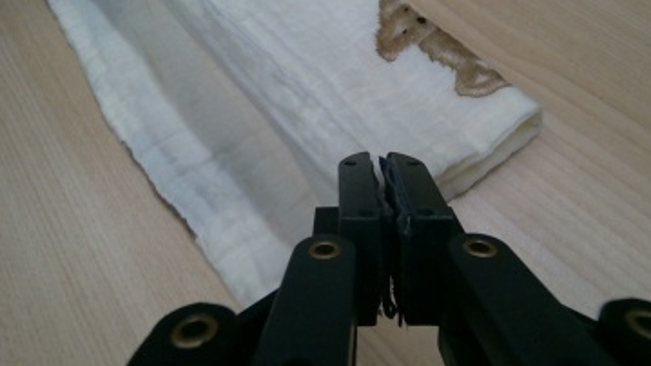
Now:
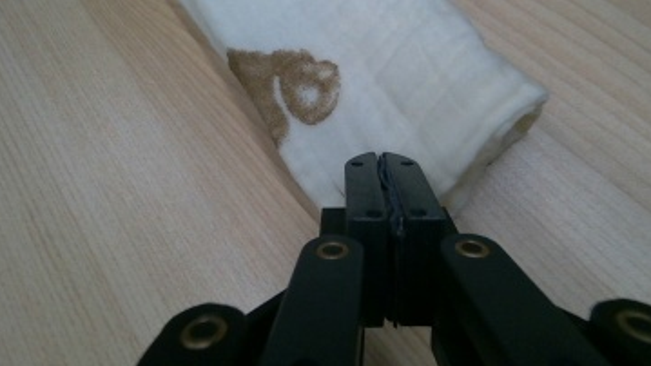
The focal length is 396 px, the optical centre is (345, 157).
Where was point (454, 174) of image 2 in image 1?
hidden
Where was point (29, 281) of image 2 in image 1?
[65, 335]
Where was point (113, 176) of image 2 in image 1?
[142, 242]
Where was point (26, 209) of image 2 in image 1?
[64, 270]
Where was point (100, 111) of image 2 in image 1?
[132, 186]
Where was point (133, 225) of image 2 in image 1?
[159, 285]
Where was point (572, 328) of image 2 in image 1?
on the gripper
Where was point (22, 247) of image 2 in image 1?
[59, 304]
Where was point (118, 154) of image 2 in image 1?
[147, 224]
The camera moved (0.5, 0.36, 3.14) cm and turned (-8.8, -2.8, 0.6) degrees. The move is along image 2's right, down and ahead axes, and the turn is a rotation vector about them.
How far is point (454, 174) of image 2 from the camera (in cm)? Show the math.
In image 1: hidden, so can't triangulate
Depth ≈ 9.8 cm
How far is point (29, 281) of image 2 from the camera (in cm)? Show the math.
In image 1: (65, 335)
Lens distortion: small
Without the rotation = (65, 335) rotated by (8.8, 2.8, -0.6) degrees = (108, 264)
Disparity in x = 108 - 29 = 79 px
Pixels from centre = 108 - 345 = -237 px
Depth = (focal length · move right - pixels from centre · move ahead) / disparity = (396 · 0.5 - (-237) · 3.14) / 79 = (198 - (-744.18)) / 79 = 942.18 / 79 = 11.9 cm
